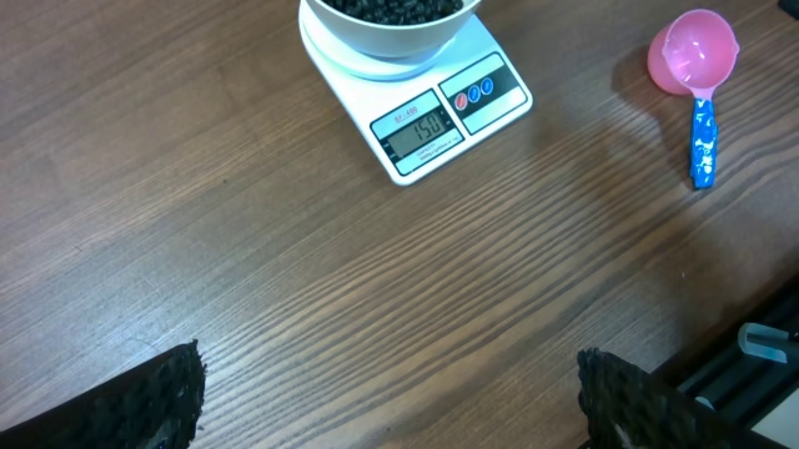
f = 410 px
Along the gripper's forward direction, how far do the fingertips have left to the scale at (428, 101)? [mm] 295 mm
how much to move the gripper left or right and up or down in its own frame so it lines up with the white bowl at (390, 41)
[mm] left 8 mm; up 63 mm
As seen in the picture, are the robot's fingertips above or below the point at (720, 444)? above
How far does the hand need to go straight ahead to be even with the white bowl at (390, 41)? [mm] 252 mm
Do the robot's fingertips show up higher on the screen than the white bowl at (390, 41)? no
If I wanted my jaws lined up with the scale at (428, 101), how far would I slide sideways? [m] right 0.024 m
